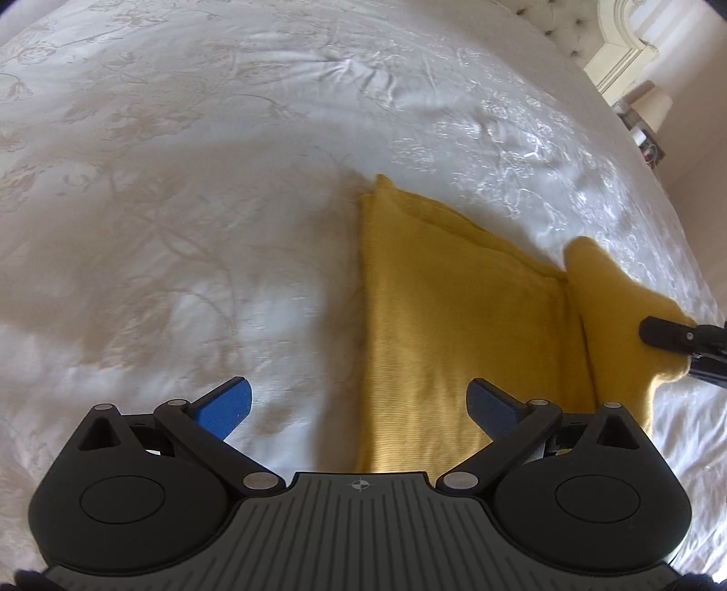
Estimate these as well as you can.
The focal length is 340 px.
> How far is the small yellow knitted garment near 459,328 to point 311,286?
approximately 10.6 centimetres
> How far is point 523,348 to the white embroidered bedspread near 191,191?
approximately 26.9 centimetres
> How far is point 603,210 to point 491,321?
approximately 42.6 centimetres
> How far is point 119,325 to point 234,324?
approximately 6.6 centimetres
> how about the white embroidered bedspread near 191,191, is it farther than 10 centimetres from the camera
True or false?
true
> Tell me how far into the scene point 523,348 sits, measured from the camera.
approximately 24.4 centimetres
